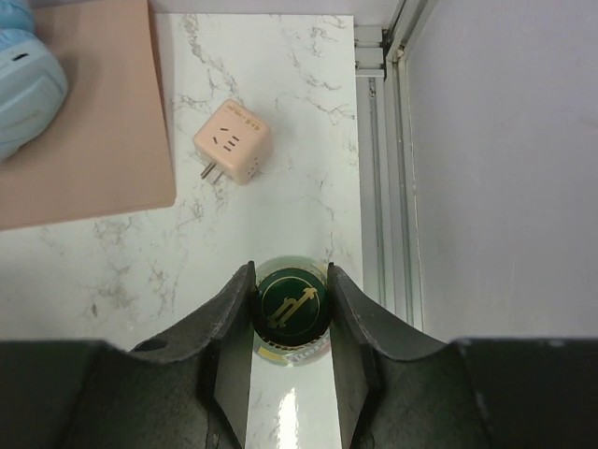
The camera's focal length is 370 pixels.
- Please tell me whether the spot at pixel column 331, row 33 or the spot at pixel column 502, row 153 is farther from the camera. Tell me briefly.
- The spot at pixel column 331, row 33 is further.
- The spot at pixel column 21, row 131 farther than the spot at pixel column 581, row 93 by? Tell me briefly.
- About 15.2 centimeters further away.
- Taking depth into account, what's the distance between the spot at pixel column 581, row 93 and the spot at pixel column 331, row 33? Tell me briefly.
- Roughly 30.6 centimeters.
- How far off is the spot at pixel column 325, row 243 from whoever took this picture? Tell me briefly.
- About 39.0 centimeters.
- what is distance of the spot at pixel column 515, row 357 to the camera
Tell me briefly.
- That's 3.3 centimeters.
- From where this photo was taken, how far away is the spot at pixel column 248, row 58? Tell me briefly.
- Estimated at 42.3 centimeters.
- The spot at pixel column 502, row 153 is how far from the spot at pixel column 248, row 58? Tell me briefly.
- 29.6 centimeters or so.
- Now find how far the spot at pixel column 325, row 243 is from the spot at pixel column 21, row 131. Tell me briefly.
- Approximately 31.8 centimeters.
